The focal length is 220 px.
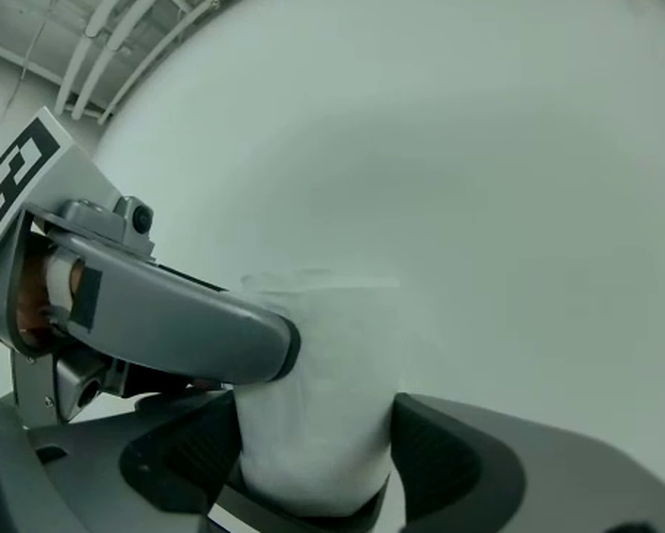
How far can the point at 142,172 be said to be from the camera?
1.382 feet

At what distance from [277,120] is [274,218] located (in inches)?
5.80

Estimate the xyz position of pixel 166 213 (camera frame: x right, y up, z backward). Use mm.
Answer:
(-287, 100, -323)

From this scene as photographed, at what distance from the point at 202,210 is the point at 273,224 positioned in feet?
0.439

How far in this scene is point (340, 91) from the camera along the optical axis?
0.779 ft

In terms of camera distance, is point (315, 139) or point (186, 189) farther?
point (186, 189)

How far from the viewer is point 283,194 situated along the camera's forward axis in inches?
9.16

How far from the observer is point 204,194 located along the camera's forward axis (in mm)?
287

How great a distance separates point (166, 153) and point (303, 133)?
1.221ft

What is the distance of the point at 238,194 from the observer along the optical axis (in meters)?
0.258

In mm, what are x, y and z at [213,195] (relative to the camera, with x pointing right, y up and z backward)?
(-164, 102, -278)

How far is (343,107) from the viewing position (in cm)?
23.1

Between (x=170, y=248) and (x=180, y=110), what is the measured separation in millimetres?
397

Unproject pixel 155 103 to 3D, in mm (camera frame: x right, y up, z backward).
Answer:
(-584, 584, -535)

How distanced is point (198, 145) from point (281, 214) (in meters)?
0.265

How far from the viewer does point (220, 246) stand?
251mm

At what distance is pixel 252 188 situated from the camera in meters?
0.250

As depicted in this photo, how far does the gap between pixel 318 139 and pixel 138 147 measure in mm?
656

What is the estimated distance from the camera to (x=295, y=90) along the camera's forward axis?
0.876 ft
